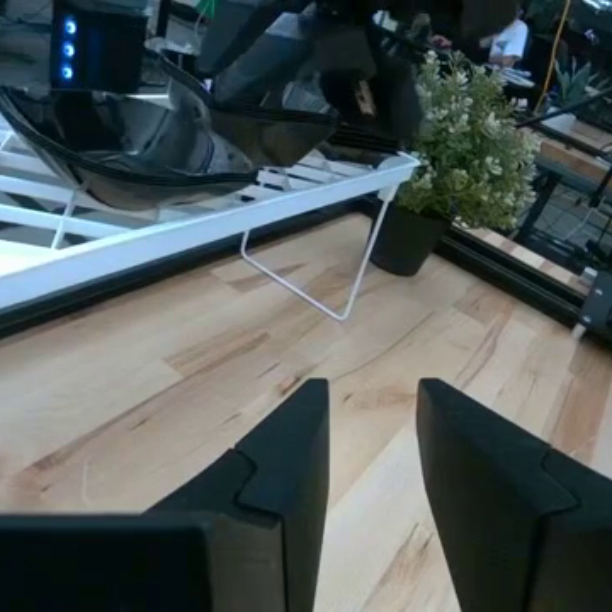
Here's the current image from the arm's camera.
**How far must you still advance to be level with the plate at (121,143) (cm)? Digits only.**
15

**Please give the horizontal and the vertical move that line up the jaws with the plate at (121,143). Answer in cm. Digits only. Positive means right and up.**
[-10, +4]

